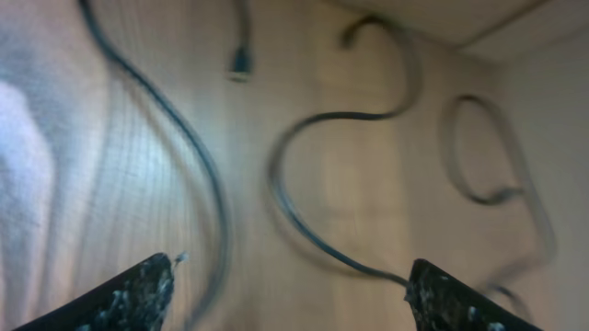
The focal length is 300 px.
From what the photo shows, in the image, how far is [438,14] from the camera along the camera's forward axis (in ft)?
1.228

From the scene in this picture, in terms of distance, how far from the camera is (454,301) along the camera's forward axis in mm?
72

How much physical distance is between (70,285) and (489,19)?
517mm

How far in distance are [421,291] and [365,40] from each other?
1.095ft

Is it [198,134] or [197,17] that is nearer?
[198,134]

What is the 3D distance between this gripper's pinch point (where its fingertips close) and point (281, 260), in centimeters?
15.8

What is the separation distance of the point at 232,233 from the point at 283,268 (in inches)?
2.07

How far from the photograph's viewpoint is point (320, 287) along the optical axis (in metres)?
0.260

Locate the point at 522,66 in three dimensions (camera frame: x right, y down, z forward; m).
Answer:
(0.363, -0.160, 0.471)

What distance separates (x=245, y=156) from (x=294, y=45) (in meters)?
0.133

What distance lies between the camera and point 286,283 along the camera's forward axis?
24.5cm

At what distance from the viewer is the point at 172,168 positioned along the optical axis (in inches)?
8.62

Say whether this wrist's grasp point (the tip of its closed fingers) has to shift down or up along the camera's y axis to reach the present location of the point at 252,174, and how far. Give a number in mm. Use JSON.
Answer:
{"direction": "up", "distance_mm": 27}

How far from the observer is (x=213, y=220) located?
0.742 feet

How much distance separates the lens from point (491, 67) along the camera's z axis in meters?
0.505

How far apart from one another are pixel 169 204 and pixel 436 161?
0.319m

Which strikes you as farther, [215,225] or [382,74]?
[382,74]

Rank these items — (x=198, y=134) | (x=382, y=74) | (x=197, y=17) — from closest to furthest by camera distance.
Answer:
(x=198, y=134) → (x=197, y=17) → (x=382, y=74)

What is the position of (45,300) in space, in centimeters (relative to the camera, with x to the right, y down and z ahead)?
(-14.4, 7.7, 17.0)

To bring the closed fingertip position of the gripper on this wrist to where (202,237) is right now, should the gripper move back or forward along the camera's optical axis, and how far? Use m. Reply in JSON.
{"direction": "forward", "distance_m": 0.125}

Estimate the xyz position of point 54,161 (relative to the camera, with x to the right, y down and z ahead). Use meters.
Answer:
(-0.151, -0.003, 0.185)

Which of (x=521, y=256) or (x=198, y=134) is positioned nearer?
(x=198, y=134)

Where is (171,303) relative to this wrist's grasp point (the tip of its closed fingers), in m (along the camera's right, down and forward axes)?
(-0.083, 0.059, 0.106)

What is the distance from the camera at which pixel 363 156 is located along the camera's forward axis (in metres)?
0.318

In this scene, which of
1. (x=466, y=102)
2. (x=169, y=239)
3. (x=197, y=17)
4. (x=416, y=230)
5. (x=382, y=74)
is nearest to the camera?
(x=169, y=239)

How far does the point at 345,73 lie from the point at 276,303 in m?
0.243

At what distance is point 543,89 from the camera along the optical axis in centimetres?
44.7
